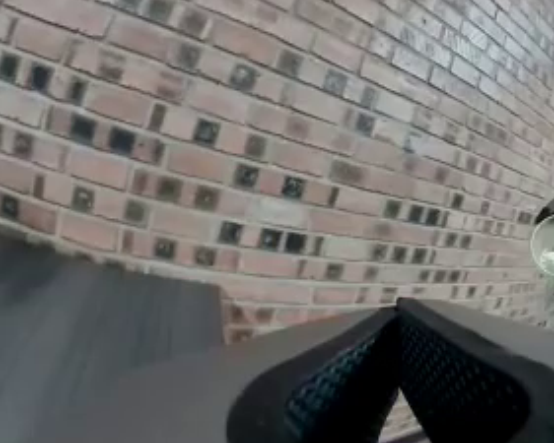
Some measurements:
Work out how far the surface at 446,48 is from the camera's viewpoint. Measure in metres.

0.591

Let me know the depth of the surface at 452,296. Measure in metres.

0.875

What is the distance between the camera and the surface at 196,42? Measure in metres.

0.516

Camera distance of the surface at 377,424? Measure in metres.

0.090

